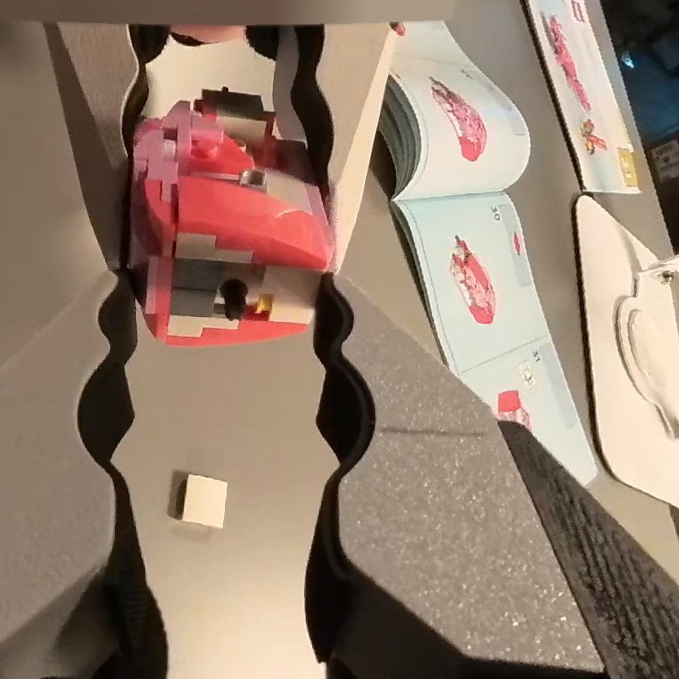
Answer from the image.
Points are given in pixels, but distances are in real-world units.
* **measured distance the spot at (368, 439) to the spot at (442, 469):** 1.0cm
* **the spot at (368, 439) z-depth:** 9.3cm
* **the spot at (231, 544) minus the spot at (442, 469) depth:** 15.1cm
